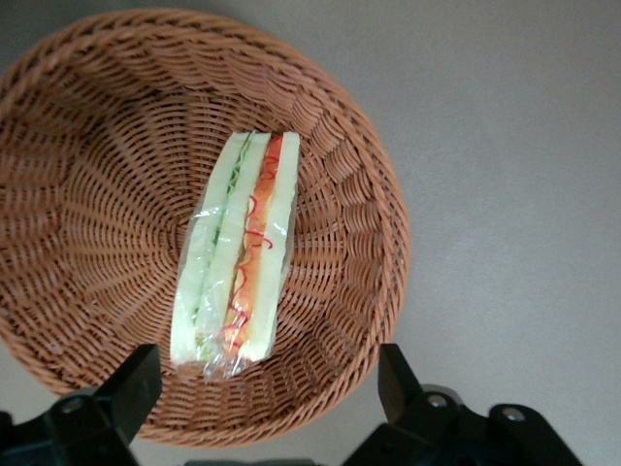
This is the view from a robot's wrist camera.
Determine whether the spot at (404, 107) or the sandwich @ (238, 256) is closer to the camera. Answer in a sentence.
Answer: That's the sandwich @ (238, 256).
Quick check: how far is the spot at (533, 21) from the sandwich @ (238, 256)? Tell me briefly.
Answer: Straight line: 24.7 cm.
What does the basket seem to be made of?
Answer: It seems to be made of wicker or a similar woven material.
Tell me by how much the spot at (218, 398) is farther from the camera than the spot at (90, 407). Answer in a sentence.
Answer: The spot at (218, 398) sits 19.5 cm further back.
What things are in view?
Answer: A basket, a wrapped sandwich and black gripper fingers on a grey surface.
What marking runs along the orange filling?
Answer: A squiggly red line runs along it, like a drizzle of sauce.
